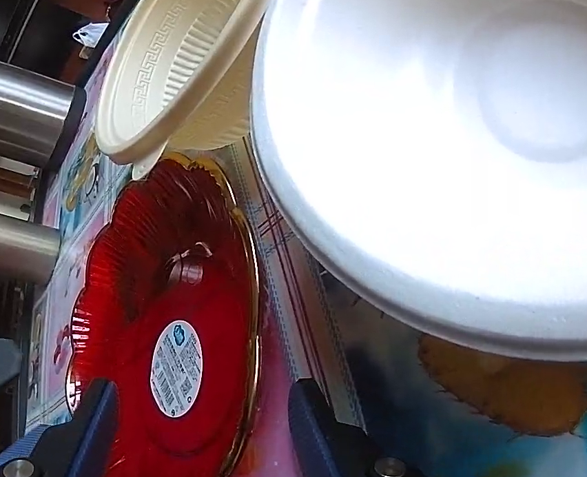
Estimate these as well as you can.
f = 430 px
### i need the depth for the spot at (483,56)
About 10.7 cm.

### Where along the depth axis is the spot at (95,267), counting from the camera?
About 21.0 cm.

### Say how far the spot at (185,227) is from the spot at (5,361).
About 9.6 cm.

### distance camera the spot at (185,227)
About 18.3 cm.

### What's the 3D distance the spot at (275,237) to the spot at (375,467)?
About 9.1 cm.

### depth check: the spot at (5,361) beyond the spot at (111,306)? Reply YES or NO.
NO.

